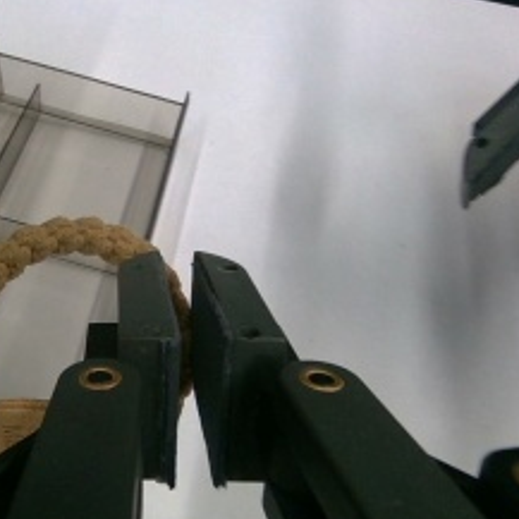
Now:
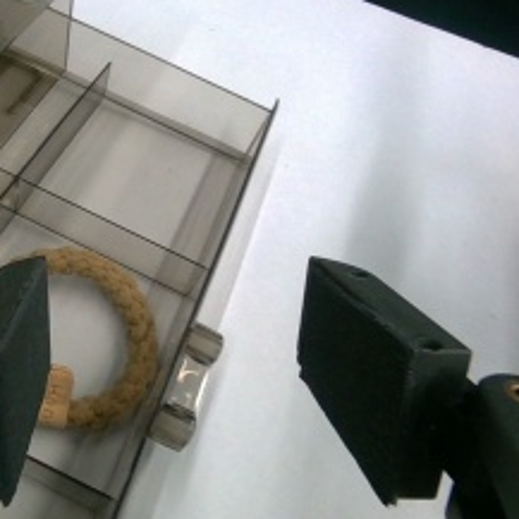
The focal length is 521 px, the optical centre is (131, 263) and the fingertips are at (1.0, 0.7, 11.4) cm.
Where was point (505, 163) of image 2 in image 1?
[418, 98]
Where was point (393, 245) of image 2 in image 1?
[313, 197]
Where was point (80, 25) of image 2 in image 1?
[6, 57]
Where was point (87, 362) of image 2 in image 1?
[60, 356]
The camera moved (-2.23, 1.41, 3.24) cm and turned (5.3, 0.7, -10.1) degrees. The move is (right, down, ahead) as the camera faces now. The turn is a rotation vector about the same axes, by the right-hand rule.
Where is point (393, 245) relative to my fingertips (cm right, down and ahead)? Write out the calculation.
In image 1: (313, 197)
Lens distortion: small
With the camera's turn undone = (313, 197) rotated by (-5.3, -0.7, 10.1) degrees = (310, 277)
Shift in x = 310 − 393 = -83 px
Pixels from centre = 310 − 131 = 179 px
Depth = (focal length × move right − pixels from centre × move ahead) / shift = (521 × (-2.23) − 179 × 3.24) / (-83) = (-1161.83 − 579.96) / (-83) = -1741.79 / (-83) = 21.0 cm
Right of the camera = (x − centre x) × depth / focal length = (393 − 131) × 21.0 / 521 = 10.6 cm
Down from the camera = (y − centre y) × depth / focal length = (245 − 263) × 21.0 / 521 = -0.7 cm
From the fingertips = (right, down, depth) − fingertips = (10.6, -0.7, 21.0) − (1.0, 0.7, 11.4) = (9.6, -1.4, 9.6) cm
Would closing now pinch that exact spot? no
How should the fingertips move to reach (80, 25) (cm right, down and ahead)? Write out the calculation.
In image 1: (6, 57)
Lens distortion: small
With the camera's turn undone = (6, 57) rotated by (-5.3, -0.7, 10.1) degrees = (36, 92)
Shift in y = 92 − 25 = 67 px
Pixels from centre = 92 − 263 = -171 px
Depth = (focal length × move down − pixels from centre × move ahead) / shift = (521 × 1.41 − (-171) × 3.24) / 67 = (734.61 − (-554.04)) / 67 = 1288.65 / 67 = 19.2 cm
Right of the camera = (x − centre x) × depth / focal length = (80 − 131) × 19.2 / 521 = -1.9 cm
Down from the camera = (y − centre y) × depth / focal length = (25 − 263) × 19.2 / 521 = -8.8 cm
From the fingertips = (right, down, depth) − fingertips = (-1.9, -8.8, 19.2) − (1.0, 0.7, 11.4) = (-2.9, -9.5, 7.8) cm
Would closing now pinch that exact spot? no
